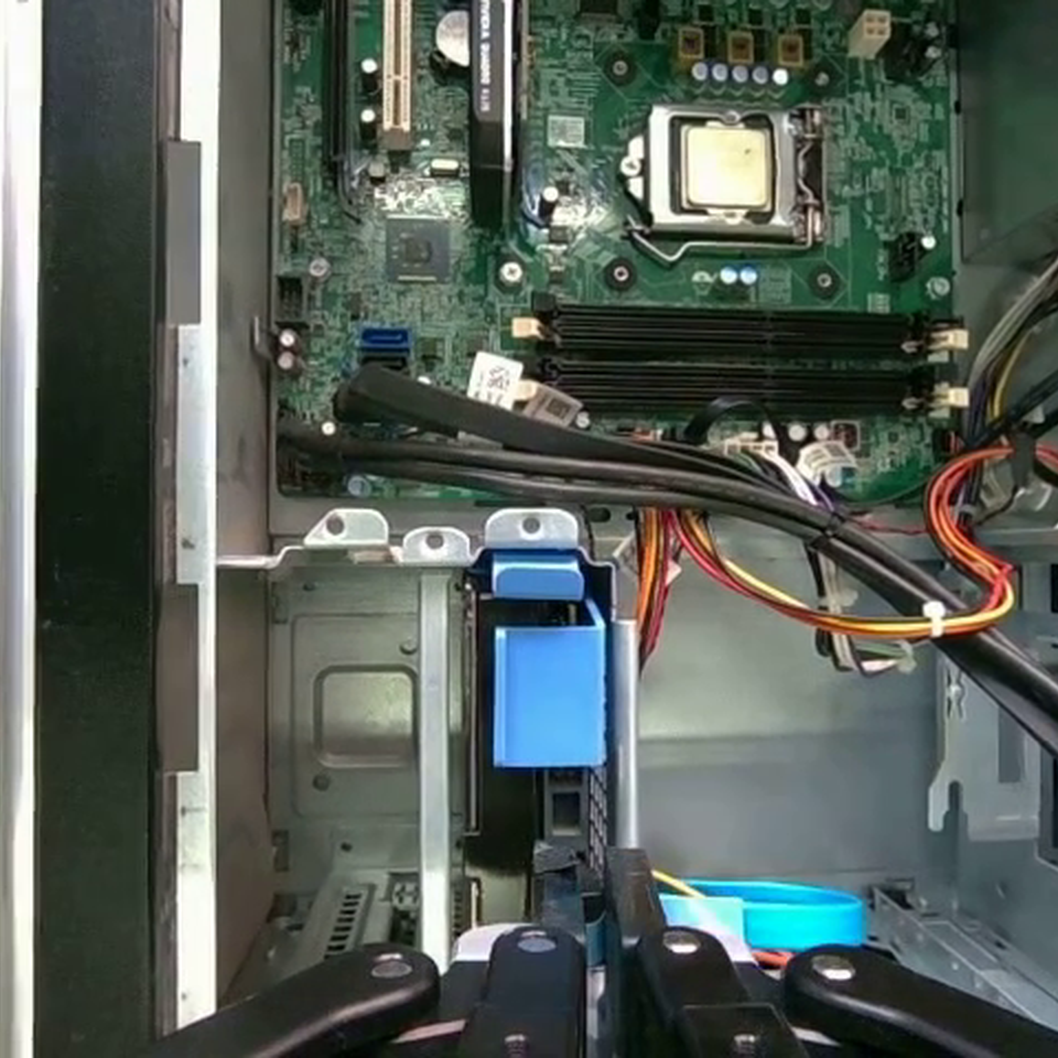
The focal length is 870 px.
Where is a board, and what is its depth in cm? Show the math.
Location: (596, 78)
Edge pixels: (281, 210), (951, 210)
Apparent size = 951 - 281 = 670 px
Physical size ~ 24.4 cm
Distance from the camera = focal length * physical size / apparent size = 870 * 24.4 / 670 = 31.7 cm
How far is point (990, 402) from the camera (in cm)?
31.2
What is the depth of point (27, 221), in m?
0.310
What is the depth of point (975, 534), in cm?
30.0
